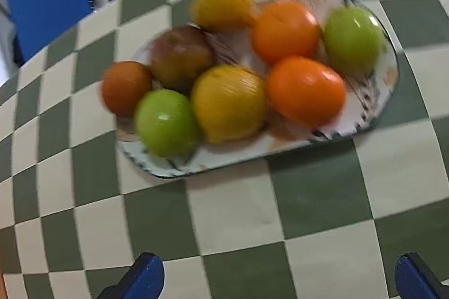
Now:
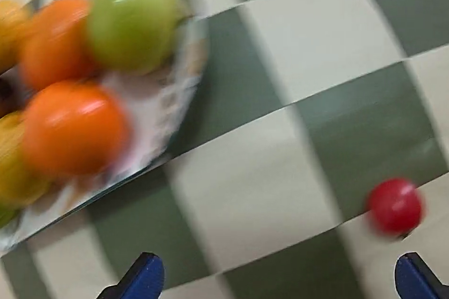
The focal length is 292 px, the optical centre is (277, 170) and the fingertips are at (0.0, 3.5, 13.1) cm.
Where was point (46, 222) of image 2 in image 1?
[242, 158]
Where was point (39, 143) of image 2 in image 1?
[291, 90]
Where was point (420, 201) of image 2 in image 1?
out of view
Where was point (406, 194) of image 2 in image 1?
out of view
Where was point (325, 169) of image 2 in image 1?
[444, 161]
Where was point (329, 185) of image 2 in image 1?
[445, 171]
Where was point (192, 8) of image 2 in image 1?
[388, 45]
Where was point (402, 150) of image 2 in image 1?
out of view
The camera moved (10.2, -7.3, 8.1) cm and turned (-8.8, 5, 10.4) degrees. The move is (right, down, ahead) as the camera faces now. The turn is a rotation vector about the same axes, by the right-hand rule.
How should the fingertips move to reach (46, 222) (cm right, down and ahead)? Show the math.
Same point in image 1: (242, 158)
Lens distortion: too large to triangulate
Estimated depth: about 15.0 cm
Right of the camera: about -15.8 cm
Down from the camera: about 3.6 cm
From the fingertips = (right, down, depth) - fingertips = (-15.8, 3.6, 15.0) - (0.0, 3.5, 13.1) = (-15.8, 0.1, 1.9) cm
Between the fingers? no
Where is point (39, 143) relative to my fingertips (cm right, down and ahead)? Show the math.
Same point in image 1: (291, 90)
Lens distortion: too large to triangulate
Estimated depth: about 11.2 cm
Right of the camera: about -12.3 cm
Down from the camera: about -1.4 cm
From the fingertips = (right, down, depth) - fingertips = (-12.3, -1.4, 11.2) - (0.0, 3.5, 13.1) = (-12.3, -4.9, -1.9) cm
Between the fingers? no
